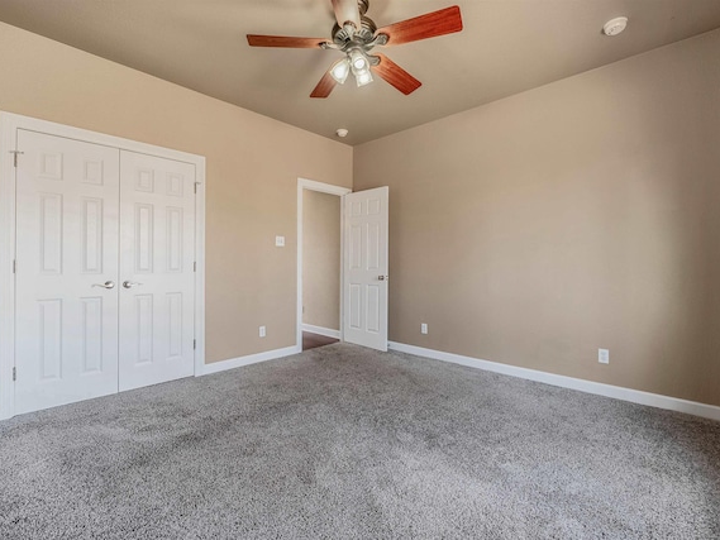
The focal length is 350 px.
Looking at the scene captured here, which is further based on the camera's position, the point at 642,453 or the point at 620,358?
the point at 620,358

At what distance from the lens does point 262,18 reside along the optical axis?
94.2 inches

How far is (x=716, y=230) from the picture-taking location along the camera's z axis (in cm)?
255

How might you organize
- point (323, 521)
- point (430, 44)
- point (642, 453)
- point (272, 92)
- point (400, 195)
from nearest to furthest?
point (323, 521) → point (642, 453) → point (430, 44) → point (272, 92) → point (400, 195)

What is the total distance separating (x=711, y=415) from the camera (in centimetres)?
257

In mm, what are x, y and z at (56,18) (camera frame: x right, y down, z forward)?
(-2099, -1740, 2409)

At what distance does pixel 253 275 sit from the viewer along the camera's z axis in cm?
396

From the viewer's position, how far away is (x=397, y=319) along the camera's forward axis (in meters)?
4.56

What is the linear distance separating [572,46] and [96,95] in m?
3.82

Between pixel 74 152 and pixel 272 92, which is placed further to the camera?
pixel 272 92

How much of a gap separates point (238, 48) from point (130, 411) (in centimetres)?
291

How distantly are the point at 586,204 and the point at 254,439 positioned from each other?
10.7ft

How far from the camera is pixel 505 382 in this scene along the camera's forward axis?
3.34 m

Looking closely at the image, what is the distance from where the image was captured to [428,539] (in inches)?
57.3

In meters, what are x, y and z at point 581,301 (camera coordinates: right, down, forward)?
(1.98, 0.28, 3.14)

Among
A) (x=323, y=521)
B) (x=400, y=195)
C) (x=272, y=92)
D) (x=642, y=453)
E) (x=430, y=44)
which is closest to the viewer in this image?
(x=323, y=521)

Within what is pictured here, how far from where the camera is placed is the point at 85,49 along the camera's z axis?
2.78 metres

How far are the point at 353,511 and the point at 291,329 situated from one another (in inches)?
113

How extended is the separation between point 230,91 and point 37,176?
69.2 inches

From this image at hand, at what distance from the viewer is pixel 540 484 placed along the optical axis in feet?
5.94

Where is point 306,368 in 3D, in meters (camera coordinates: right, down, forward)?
(-0.57, 1.06, 3.77)

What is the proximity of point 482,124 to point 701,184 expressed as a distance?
1906 mm
